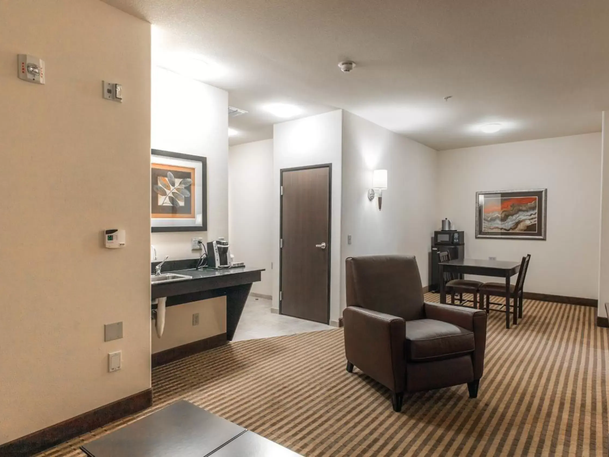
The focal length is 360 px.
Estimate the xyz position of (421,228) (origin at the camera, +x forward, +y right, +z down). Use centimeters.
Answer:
(634, 208, 0)

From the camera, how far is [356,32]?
260cm

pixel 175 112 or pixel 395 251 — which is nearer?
pixel 175 112

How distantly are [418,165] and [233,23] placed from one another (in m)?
4.44

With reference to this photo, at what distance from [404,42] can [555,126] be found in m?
3.61

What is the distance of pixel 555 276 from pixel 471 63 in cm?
429

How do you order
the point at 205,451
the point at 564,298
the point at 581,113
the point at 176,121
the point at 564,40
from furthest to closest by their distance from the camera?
1. the point at 564,298
2. the point at 581,113
3. the point at 176,121
4. the point at 564,40
5. the point at 205,451

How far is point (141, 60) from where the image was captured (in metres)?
2.52

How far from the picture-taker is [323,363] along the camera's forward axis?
129 inches

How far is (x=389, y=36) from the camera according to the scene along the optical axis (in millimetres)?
2650

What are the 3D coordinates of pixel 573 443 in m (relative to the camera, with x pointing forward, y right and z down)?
(2.00, 1.53, 1.22)

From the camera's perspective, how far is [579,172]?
5.44 meters

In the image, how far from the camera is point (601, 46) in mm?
2685

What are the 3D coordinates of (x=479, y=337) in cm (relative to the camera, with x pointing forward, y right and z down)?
(254, 124, 77)

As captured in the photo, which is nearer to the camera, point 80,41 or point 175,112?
point 80,41

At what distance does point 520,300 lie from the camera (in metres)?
4.70

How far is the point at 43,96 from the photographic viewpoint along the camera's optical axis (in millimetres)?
2085

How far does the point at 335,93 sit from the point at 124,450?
137 inches

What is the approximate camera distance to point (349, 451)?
198 centimetres

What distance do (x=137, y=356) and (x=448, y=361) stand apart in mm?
2100

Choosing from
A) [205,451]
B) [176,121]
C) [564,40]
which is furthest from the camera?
[176,121]

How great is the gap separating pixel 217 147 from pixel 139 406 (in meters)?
2.35

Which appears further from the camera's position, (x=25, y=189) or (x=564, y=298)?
(x=564, y=298)
